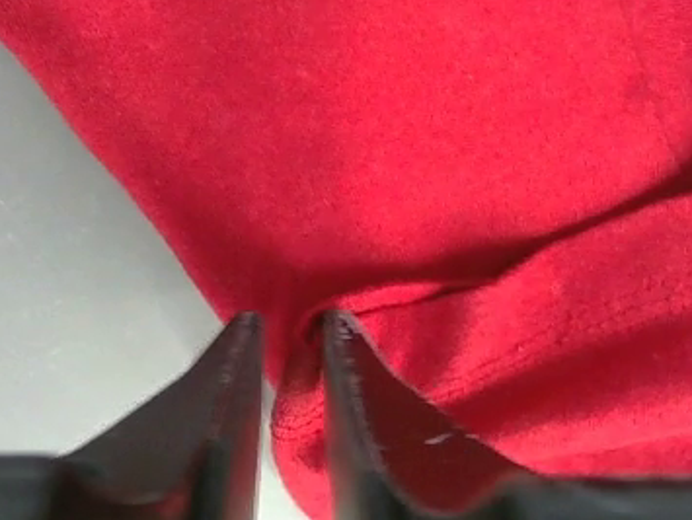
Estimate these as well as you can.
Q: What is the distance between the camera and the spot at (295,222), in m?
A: Depth: 0.149m.
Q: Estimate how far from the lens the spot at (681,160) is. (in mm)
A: It's about 159mm away.
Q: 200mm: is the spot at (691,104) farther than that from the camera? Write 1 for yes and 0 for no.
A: 0
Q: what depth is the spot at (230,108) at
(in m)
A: Approximately 0.134m.
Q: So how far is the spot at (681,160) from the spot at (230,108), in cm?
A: Looks like 9.2cm.
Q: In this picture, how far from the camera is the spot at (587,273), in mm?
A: Depth: 164mm.
